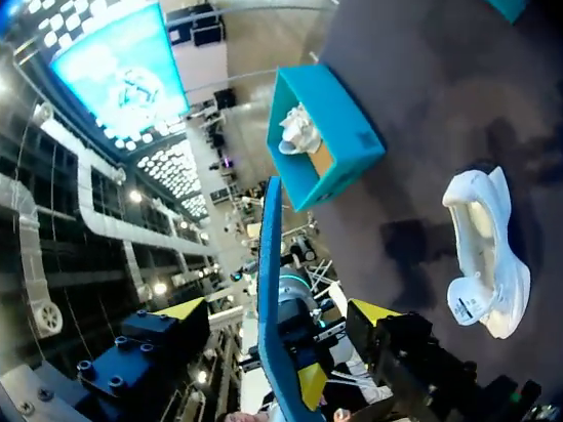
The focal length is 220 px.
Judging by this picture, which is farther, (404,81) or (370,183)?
(370,183)

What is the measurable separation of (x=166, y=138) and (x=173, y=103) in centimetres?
594.4

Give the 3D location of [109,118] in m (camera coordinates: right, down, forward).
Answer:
(-1.190, -0.672, 1.045)

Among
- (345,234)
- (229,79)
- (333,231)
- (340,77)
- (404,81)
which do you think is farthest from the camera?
(229,79)

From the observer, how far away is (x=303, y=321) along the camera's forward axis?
22.8cm

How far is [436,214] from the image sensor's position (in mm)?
350

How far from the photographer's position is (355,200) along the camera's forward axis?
62.6 centimetres

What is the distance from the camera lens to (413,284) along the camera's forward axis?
0.457 metres

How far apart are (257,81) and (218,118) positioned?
3.745m

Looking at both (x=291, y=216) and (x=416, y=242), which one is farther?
(x=291, y=216)

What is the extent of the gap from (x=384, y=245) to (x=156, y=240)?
7.466 metres

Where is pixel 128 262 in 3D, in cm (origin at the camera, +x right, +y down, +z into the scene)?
(-450.2, 146.2, 507.4)

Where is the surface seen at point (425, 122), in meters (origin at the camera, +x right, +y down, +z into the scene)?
(0.259, -0.164, 0.305)

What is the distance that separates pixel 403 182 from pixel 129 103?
1585 millimetres

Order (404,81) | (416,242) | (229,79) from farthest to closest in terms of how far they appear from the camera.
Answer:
(229,79) > (416,242) > (404,81)

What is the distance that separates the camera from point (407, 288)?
48.5cm

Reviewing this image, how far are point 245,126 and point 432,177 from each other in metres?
5.096

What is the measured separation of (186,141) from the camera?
6476mm

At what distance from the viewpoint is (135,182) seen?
6333 mm

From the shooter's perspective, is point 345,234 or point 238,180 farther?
point 238,180

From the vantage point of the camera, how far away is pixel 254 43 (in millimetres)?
2626

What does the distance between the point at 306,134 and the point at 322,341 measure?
1.760 ft

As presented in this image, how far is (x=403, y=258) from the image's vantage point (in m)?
0.483
